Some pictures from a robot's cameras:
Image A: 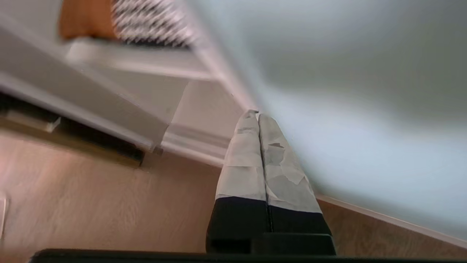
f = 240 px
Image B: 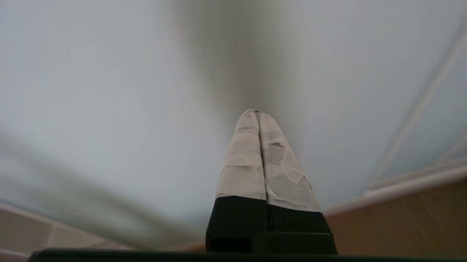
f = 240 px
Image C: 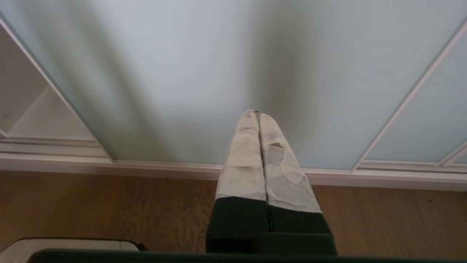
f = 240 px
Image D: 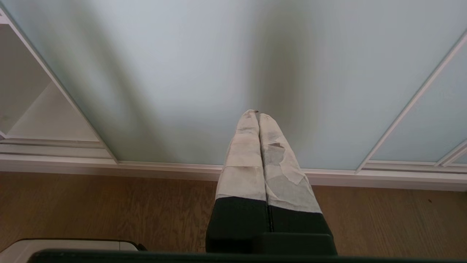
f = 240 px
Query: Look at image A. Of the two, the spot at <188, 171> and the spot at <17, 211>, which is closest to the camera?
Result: The spot at <188, 171>
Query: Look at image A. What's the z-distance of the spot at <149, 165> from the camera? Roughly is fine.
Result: 1.1 meters
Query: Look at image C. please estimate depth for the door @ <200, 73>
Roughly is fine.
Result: 0.5 meters
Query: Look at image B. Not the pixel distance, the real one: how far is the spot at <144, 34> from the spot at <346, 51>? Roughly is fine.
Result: 0.3 meters
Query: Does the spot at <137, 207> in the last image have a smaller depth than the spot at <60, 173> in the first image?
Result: Yes
